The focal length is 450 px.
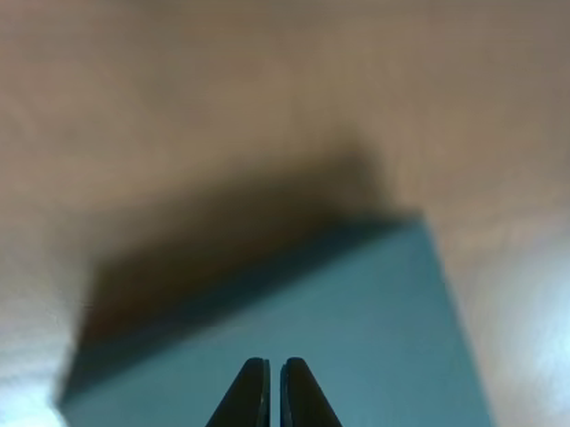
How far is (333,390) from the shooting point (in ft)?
0.73

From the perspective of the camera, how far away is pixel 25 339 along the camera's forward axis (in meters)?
0.25

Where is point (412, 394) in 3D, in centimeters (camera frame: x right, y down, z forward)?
(6.9, 9.8, 24.1)

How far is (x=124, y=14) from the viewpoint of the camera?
26.5 centimetres

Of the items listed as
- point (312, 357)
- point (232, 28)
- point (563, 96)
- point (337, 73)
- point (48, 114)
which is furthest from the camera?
point (563, 96)

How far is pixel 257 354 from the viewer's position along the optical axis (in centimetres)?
20.9

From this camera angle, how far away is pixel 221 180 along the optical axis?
0.942ft

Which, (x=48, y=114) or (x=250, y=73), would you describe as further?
(x=250, y=73)

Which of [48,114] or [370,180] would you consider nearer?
[48,114]

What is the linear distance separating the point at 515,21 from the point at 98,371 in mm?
391

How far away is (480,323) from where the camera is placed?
363 millimetres

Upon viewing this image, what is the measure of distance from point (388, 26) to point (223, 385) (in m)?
0.27

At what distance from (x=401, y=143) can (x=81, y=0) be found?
22.9 centimetres

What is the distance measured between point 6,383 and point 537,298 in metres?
0.40

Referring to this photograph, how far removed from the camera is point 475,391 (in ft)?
0.84

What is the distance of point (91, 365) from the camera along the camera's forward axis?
217 millimetres

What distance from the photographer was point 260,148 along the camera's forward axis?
29.5 centimetres

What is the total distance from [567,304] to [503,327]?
0.242 feet

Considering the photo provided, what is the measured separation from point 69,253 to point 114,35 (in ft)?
0.43

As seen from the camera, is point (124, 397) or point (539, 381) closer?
point (124, 397)

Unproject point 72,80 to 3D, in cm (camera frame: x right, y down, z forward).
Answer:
(-12.4, -7.7, 25.6)

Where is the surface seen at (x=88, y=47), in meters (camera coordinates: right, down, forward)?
(-0.115, -0.097, 0.258)

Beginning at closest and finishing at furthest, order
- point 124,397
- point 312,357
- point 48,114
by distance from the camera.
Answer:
point 124,397 → point 312,357 → point 48,114
